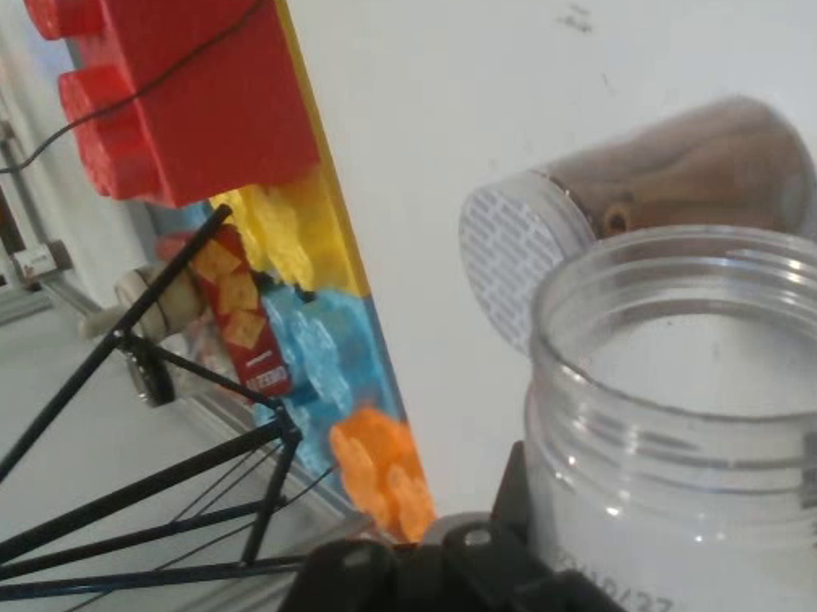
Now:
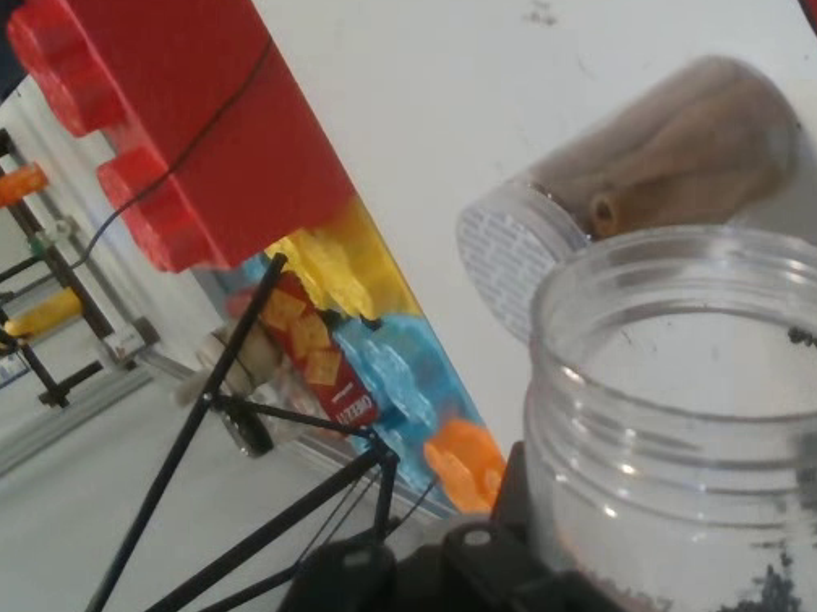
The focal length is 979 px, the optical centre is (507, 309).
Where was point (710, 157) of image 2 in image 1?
[727, 194]
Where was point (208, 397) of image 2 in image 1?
[119, 334]
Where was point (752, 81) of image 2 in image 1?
[780, 130]
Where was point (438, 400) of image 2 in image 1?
[357, 385]
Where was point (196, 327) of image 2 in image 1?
[116, 262]
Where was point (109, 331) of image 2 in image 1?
[21, 247]
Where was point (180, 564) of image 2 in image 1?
[45, 500]
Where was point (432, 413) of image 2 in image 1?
[348, 397]
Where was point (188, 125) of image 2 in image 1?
[167, 53]
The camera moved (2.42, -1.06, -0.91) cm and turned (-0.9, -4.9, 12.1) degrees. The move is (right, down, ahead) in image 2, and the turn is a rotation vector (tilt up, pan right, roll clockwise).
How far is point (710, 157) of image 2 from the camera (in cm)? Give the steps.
Same point in image 1: (727, 194)
Lens distortion: small
Without the rotation = (727, 194) rotated by (0.9, 4.9, -12.1) degrees = (785, 122)
Parallax in x = 785 − 710 = 75 px
Pixels from centre = 785 − 507 = 278 px
Depth = (focal length × move right − pixels from centre × move ahead) / parallax = (979 × 2.42 − 278 × (-0.91)) / 75 = (2369.18 − (-252.98)) / 75 = 2622.16 / 75 = 35.0 cm
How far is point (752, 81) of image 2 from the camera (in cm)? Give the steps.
Same point in image 1: (780, 130)
Lens distortion: small
Without the rotation = (780, 130) rotated by (0.9, 4.9, -12.1) degrees = (826, 45)
Parallax in x = 826 − 752 = 74 px
Pixels from centre = 826 − 507 = 319 px
Depth = (focal length × move right − pixels from centre × move ahead) / parallax = (979 × 2.42 − 319 × (-0.91)) / 74 = (2369.18 − (-290.29)) / 74 = 2659.47 / 74 = 35.9 cm
